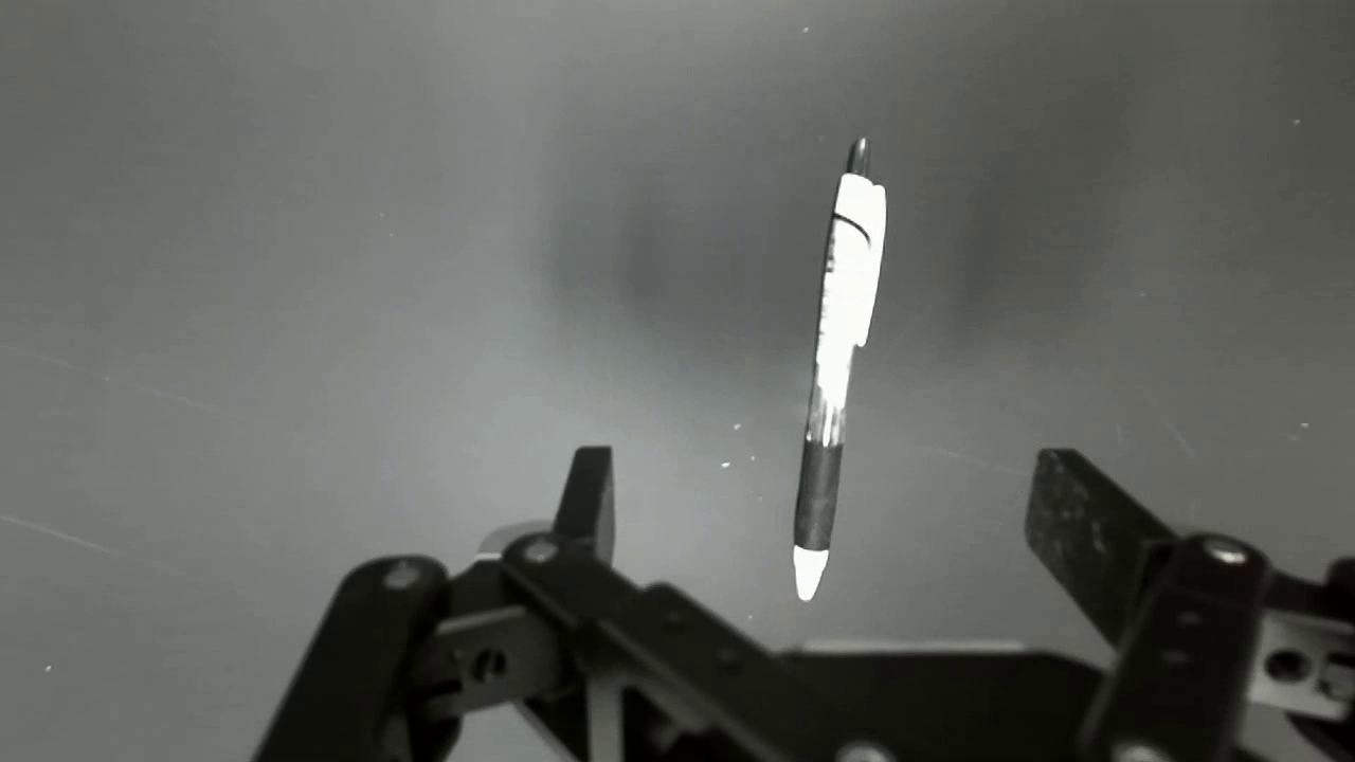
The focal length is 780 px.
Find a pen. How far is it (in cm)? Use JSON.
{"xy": [853, 252], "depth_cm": 21.7}
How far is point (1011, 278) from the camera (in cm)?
22.2
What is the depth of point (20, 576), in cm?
25.7
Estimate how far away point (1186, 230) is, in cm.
21.7
